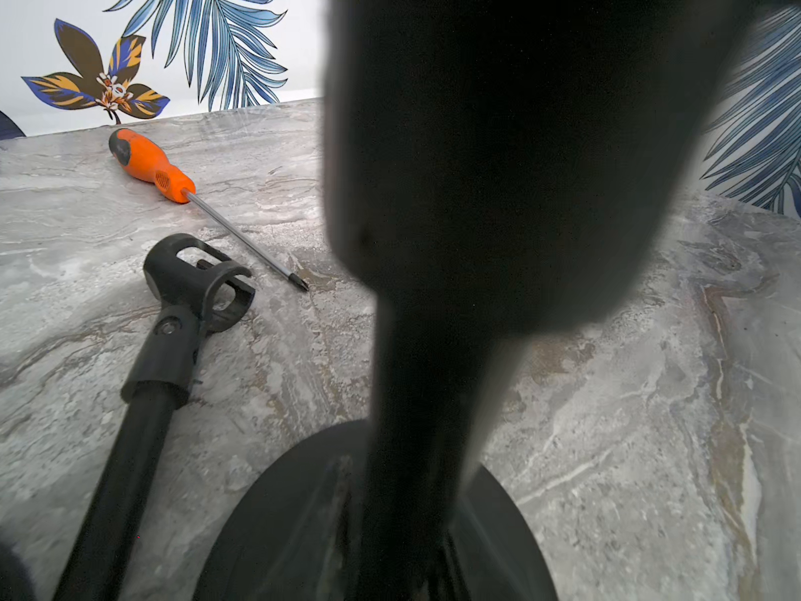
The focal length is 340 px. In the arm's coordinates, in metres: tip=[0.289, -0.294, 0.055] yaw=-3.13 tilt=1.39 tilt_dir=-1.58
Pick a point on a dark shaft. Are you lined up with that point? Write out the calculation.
Dark shaft: pixel (93, 572)
Going straight down, the gripper lands at: (389, 474)
Error right in the image ≈ -0.084 m
Error up in the image ≈ -0.015 m
Image right, in the arm's axes = (cos(yaw), sin(yaw)) = (cos(-3.13), sin(-3.13)) = (-1.000, -0.012)
Image up, in the arm's axes = (-sin(yaw), cos(yaw)) = (0.012, -1.000)
Move = error right · image right + error up · image up = -0.084 · (-1.000, -0.012) + (-0.015) · (0.012, -1.000) = (0.084, 0.016) m
New position = tip + move = (0.289, -0.294) + (0.084, 0.016) = (0.373, -0.278) m
Length of the move = √(0.084² + 0.016²) = 0.086 m
Lined up (within 0.02 m)? 0.086 ≥ 0.02, so no
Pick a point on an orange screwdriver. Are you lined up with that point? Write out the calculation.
Orange screwdriver: pixel (137, 153)
Going straight down, the gripper lands at: (389, 474)
Error right in the image ≈ -0.207 m
Error up in the image ≈ 0.236 m
Image right, in the arm's axes = (cos(yaw), sin(yaw)) = (cos(-3.13), sin(-3.13)) = (-1.000, -0.012)
Image up, in the arm's axes = (-sin(yaw), cos(yaw)) = (0.012, -1.000)
Move = error right · image right + error up · image up = -0.207 · (-1.000, -0.012) + 0.236 · (0.012, -1.000) = (0.210, -0.234) m
New position = tip + move = (0.289, -0.294) + (0.210, -0.234) = (0.499, -0.528) m
Length of the move = √(0.210² + (-0.234)²) = 0.314 m
Lined up (within 0.02 m)? 0.314 ≥ 0.02, so no
